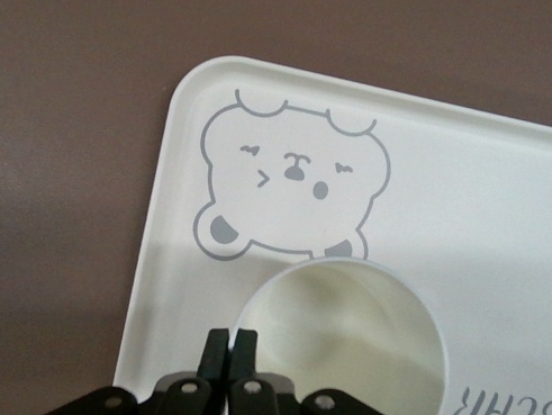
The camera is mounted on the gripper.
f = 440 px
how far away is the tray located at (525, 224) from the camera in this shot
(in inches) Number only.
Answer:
9.8
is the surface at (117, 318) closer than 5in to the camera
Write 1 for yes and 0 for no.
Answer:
0
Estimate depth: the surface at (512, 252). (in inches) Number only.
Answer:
9.8
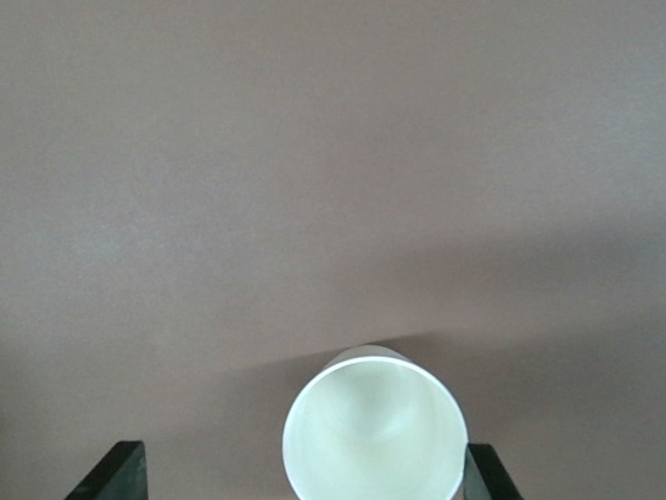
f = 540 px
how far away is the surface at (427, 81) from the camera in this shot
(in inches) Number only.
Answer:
11.9
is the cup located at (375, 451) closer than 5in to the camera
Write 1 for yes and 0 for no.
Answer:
0
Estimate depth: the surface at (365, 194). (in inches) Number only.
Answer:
11.9
